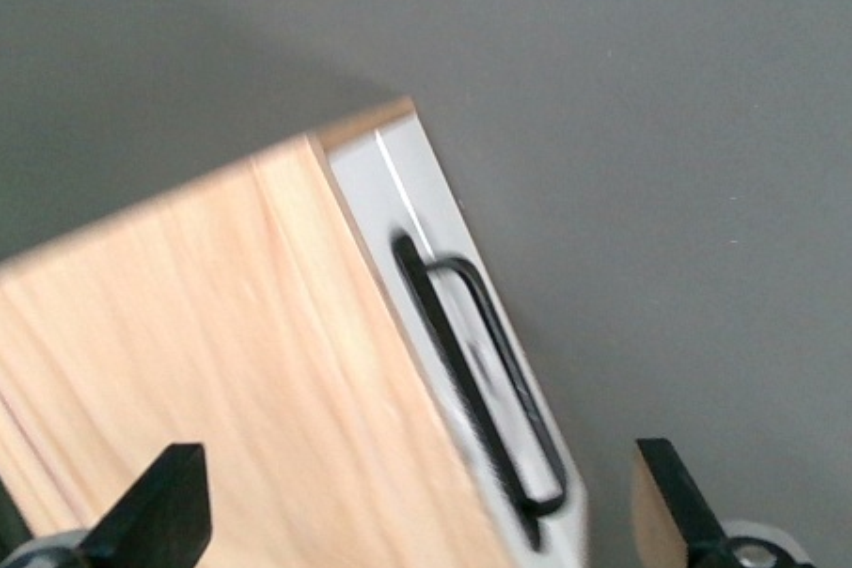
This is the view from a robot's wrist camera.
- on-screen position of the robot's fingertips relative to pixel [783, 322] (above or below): below
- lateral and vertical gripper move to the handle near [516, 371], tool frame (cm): 3.6 right, 4.4 down
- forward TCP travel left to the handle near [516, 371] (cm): 23.0
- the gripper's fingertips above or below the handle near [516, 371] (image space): below
